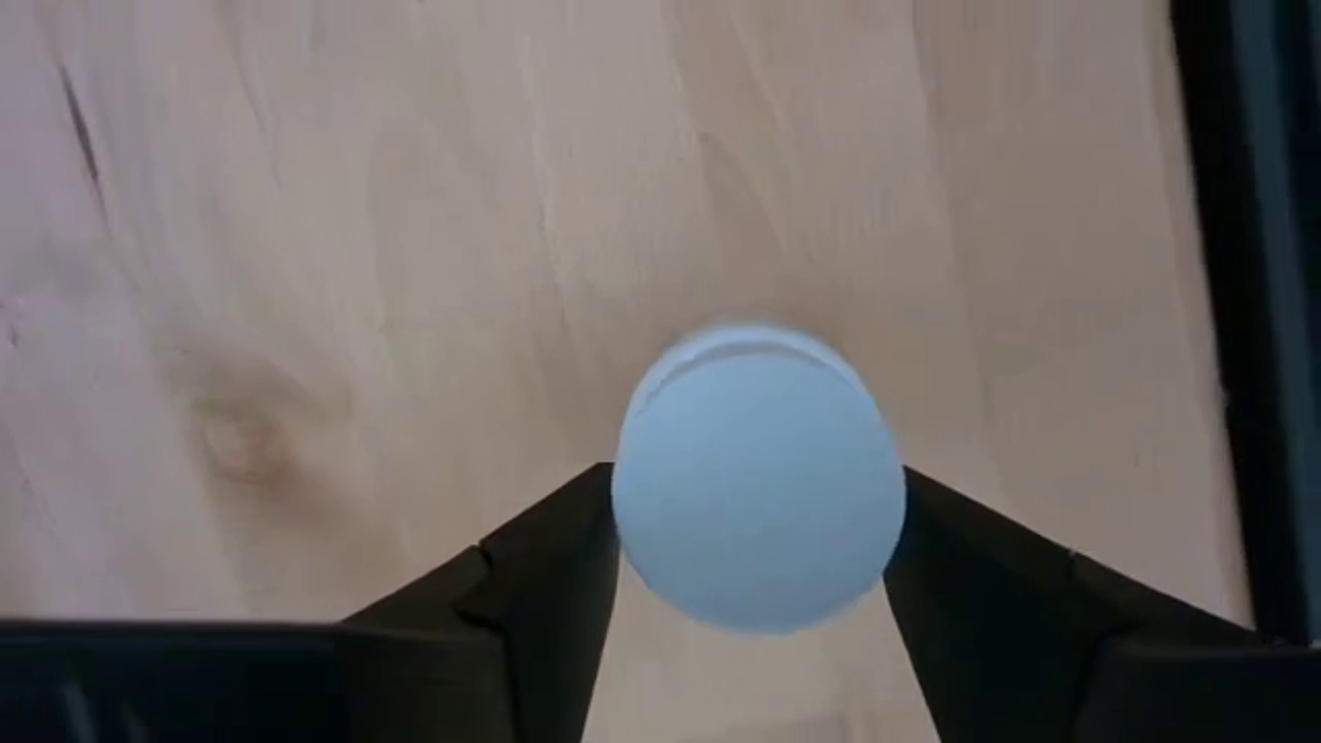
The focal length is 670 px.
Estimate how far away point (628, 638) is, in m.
0.161
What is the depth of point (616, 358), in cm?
15.0
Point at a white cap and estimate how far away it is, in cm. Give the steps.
Location: (758, 471)
Endpoints: (614, 478), (903, 478)
Span in the image = 903 - 614 = 289 px
Physical span ≈ 3.4 cm
Distance = focal length · physical span / span in the image = 670 · 3.4 / 289 = 7.9 cm
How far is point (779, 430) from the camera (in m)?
0.076
